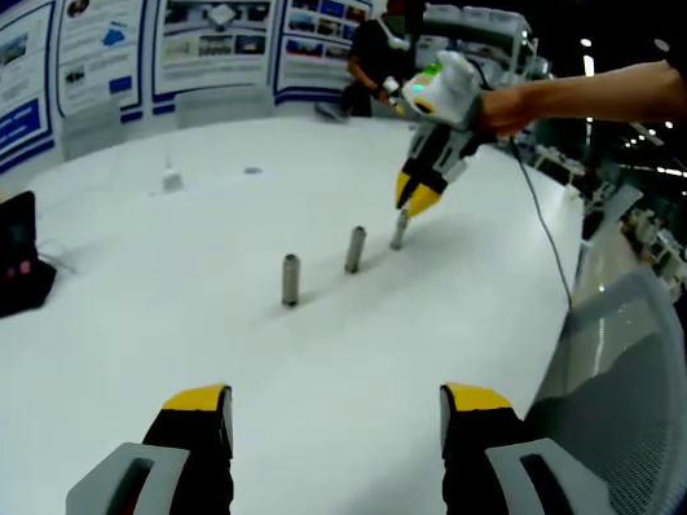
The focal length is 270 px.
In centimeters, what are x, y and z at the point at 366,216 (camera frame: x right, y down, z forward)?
(3.7, -6.5, 43.5)

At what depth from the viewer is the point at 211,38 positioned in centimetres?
135.9

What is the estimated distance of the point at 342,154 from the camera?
69.9cm

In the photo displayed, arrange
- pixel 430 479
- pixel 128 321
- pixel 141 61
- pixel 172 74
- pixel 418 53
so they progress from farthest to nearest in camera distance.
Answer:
pixel 418 53 → pixel 172 74 → pixel 141 61 → pixel 128 321 → pixel 430 479

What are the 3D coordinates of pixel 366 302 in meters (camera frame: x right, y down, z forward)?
(0.025, 0.047, 0.287)

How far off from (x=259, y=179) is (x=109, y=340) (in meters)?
0.397

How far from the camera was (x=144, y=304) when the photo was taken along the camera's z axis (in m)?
0.228

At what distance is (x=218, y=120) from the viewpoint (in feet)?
3.002

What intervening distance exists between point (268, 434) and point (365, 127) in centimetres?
117.7

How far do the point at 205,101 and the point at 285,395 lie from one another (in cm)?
107.0

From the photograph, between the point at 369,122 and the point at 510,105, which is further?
the point at 369,122

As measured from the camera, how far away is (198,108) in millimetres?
832

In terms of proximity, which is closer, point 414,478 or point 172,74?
point 414,478

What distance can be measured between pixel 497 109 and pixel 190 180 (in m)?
0.524

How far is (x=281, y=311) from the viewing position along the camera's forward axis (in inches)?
10.24

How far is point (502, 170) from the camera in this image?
0.992 meters

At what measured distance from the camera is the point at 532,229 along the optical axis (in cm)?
53.8

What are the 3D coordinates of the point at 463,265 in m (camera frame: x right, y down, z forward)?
(0.173, 0.012, 0.369)

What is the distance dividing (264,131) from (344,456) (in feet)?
3.028

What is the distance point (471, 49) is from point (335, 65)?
6.897ft

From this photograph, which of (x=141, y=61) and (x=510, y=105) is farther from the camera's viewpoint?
(x=141, y=61)

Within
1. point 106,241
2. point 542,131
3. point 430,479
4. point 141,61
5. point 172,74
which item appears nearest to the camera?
point 430,479

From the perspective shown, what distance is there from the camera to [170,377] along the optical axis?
0.588 feet
